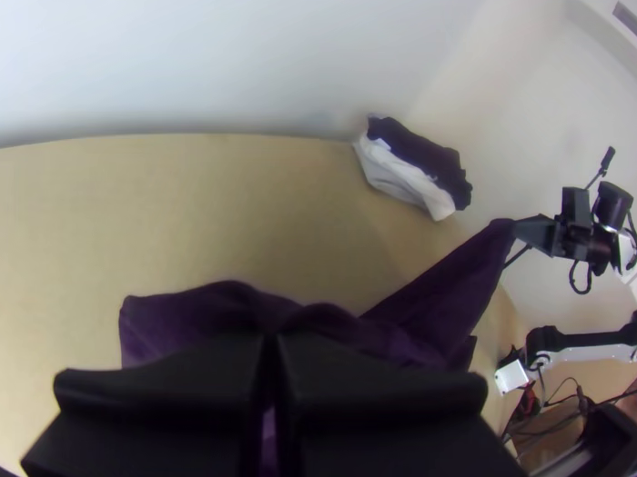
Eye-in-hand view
the spot at (460,117) depth - 135.5 centimeters
the spot at (410,50) range from camera - 87.7 centimeters
point-to-point distance the spot at (22,304)–the spot at (410,50) - 114.6 centimeters
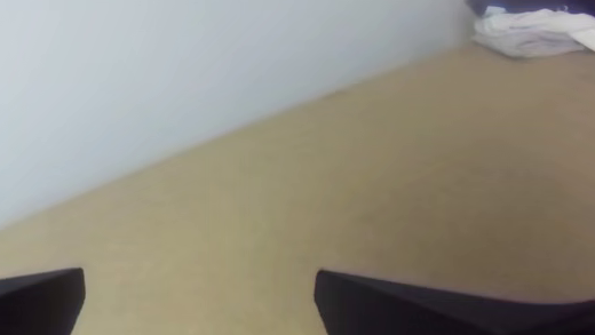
the spot at (255,303) depth - 23.7 centimeters
the spot at (505,102) range from camera - 44.6 centimeters
point-to-point distance the spot at (255,303)–the spot at (420,87) - 41.7 centimeters
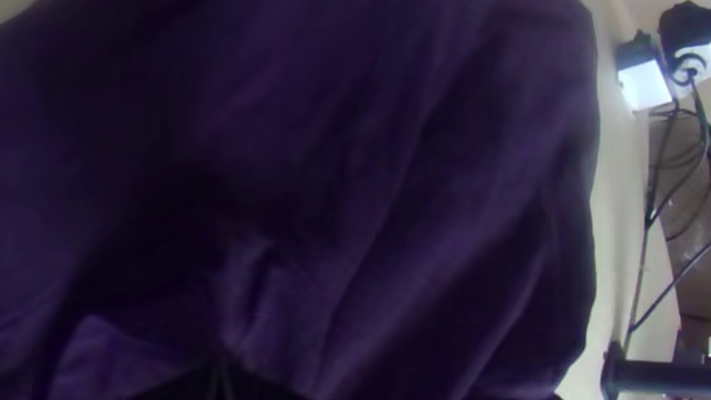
the spot at (234,287) depth - 13.7 centimeters
the spot at (87,130) range from camera - 12.1 centimeters
point-to-point distance the spot at (35,294)–the spot at (503,342) - 19.9 centimeters
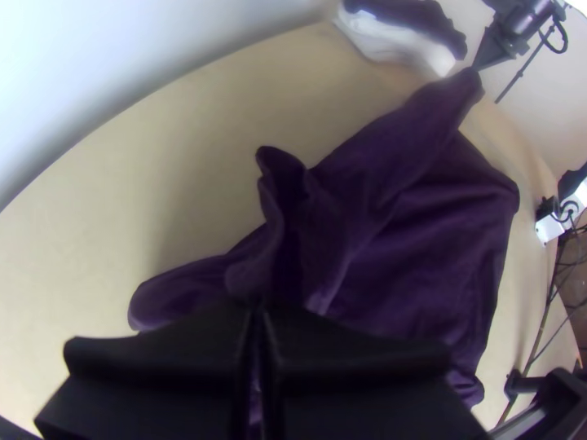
the spot at (417,85) depth - 50.2 centimeters
the spot at (127,209) range from camera - 29.3 centimeters
point-to-point distance the spot at (417,85)–the spot at (241,102) - 37.4 centimeters
